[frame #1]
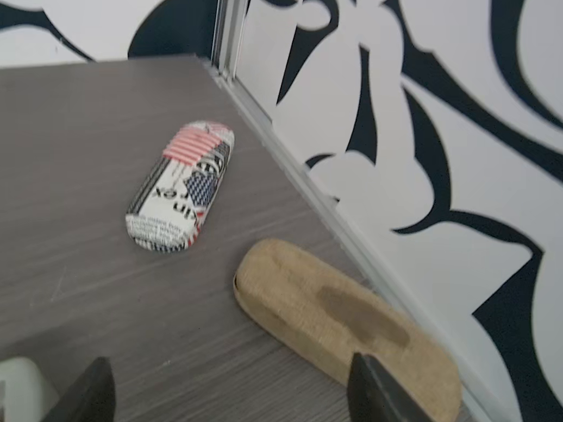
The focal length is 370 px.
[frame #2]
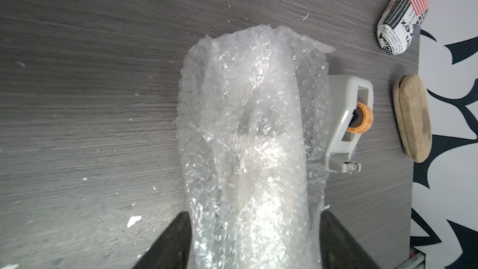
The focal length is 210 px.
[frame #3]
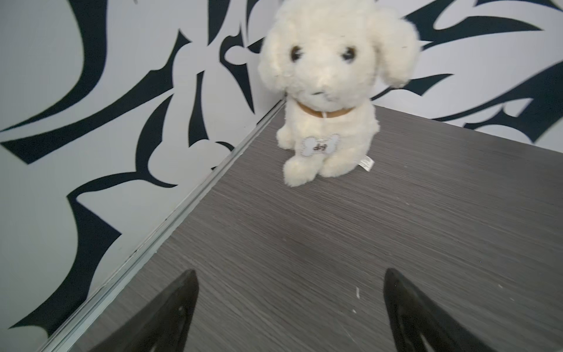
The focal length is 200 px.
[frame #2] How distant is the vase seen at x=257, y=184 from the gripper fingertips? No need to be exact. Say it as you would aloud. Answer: five centimetres
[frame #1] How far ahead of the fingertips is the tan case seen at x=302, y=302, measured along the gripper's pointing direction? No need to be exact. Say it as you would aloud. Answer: thirteen centimetres
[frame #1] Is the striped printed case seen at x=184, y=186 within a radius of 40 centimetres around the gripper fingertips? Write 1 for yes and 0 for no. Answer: 1
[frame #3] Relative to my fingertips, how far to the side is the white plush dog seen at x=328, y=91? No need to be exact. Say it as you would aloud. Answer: five centimetres right
